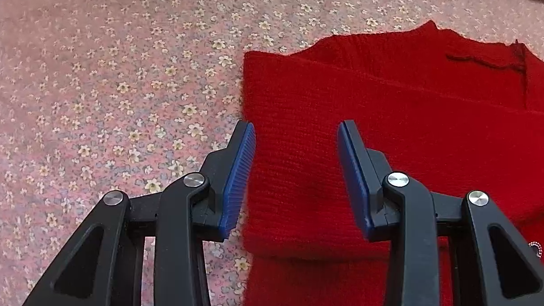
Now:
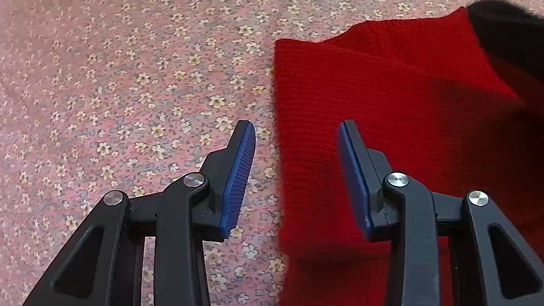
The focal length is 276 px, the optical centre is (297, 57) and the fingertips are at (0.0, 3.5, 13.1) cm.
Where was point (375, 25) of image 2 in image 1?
[341, 39]
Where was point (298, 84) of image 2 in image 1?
[267, 93]
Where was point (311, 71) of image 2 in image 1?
[280, 82]
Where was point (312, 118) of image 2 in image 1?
[280, 124]
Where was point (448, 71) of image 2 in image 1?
[417, 81]
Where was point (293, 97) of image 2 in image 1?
[263, 106]
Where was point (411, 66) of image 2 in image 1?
[379, 77]
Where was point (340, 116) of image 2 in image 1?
[308, 123]
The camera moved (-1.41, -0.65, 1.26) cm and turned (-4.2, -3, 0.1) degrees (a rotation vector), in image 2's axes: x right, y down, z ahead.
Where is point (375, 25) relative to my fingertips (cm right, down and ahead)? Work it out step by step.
Match in image 1: (341, 39)
Lens distortion: too large to triangulate
Depth by eye: about 22.2 cm
Right of the camera: about 6.5 cm
Down from the camera: about -2.7 cm
Offset = (right, down, depth) - fingertips = (6.5, -2.7, 22.2) - (0.0, 3.5, 13.1) = (6.5, -6.2, 9.1) cm
Would the fingertips close on that exact spot? no
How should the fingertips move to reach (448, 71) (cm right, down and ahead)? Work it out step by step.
Match in image 1: (417, 81)
Lens distortion: too large to triangulate
Depth by eye: about 20.2 cm
Right of the camera: about 12.5 cm
Down from the camera: about 1.1 cm
Offset = (right, down, depth) - fingertips = (12.5, 1.1, 20.2) - (0.0, 3.5, 13.1) = (12.5, -2.4, 7.1) cm
Would the fingertips close on that exact spot? no
